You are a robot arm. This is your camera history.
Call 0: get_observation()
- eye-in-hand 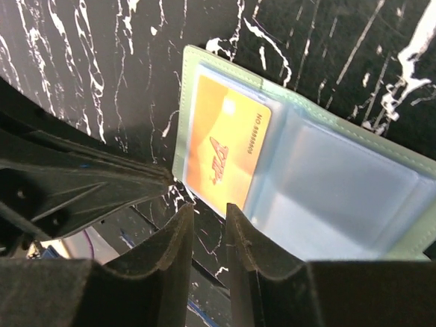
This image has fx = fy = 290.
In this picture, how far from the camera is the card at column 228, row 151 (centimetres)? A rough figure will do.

about 18 centimeters

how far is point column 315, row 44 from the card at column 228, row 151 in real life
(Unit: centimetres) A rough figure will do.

about 8 centimeters

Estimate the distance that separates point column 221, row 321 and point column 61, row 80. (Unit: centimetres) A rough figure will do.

about 33 centimeters

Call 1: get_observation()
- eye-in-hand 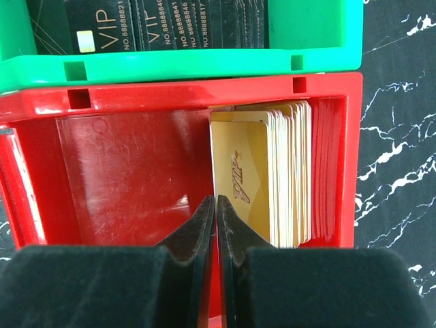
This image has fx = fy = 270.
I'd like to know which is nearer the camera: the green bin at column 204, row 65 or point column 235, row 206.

the green bin at column 204, row 65

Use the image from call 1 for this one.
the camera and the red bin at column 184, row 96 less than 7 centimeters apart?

no

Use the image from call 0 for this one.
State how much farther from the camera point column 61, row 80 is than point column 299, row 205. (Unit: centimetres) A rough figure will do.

about 18 centimeters

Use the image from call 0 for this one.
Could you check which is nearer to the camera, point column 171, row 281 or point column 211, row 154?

point column 171, row 281

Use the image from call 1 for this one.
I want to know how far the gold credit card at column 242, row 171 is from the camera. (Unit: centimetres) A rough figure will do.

about 17 centimeters

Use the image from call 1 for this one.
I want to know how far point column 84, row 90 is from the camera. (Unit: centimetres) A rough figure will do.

about 10 centimeters

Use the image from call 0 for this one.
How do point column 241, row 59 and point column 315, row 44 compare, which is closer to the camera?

point column 315, row 44

